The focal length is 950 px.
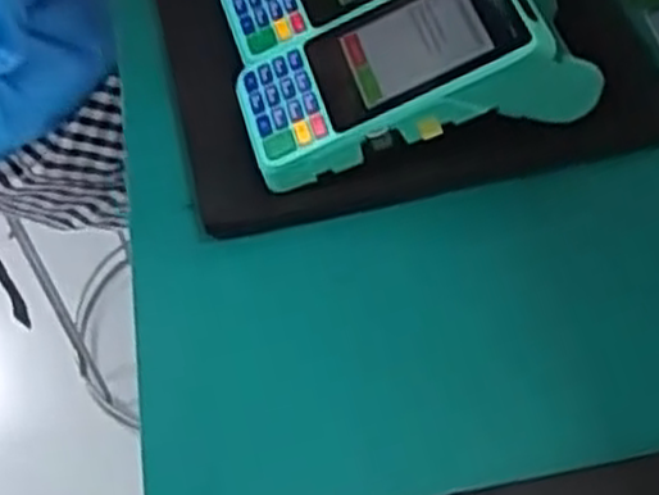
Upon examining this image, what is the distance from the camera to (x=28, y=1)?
66.7 centimetres

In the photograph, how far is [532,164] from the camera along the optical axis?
47.3 cm

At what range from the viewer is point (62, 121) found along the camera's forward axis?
2.402 ft

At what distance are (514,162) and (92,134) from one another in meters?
0.38

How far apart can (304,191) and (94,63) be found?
31.0 cm

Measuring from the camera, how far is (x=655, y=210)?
1.595 ft

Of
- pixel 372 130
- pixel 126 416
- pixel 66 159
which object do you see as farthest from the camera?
pixel 126 416

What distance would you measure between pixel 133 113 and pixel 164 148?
3.6 centimetres

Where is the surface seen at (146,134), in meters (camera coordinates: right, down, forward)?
(-0.139, -0.086, 0.751)

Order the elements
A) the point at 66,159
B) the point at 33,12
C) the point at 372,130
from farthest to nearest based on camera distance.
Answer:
the point at 66,159, the point at 33,12, the point at 372,130

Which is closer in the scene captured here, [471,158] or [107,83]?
[471,158]

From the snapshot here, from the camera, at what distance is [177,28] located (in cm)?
71.0

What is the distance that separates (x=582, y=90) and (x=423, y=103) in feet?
0.27

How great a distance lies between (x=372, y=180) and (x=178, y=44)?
30.8 centimetres

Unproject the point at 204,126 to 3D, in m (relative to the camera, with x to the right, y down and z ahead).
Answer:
(-0.096, -0.094, 0.759)

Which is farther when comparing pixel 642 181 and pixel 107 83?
pixel 107 83

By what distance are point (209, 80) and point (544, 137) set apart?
13.26 inches

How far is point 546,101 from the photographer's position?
45.7 centimetres

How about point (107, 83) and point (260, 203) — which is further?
point (107, 83)

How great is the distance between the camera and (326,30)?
19.12 inches

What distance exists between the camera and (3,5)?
1.847 ft

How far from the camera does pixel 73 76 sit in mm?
711

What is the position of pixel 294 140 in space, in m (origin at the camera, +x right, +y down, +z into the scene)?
(-0.016, -0.050, 0.451)
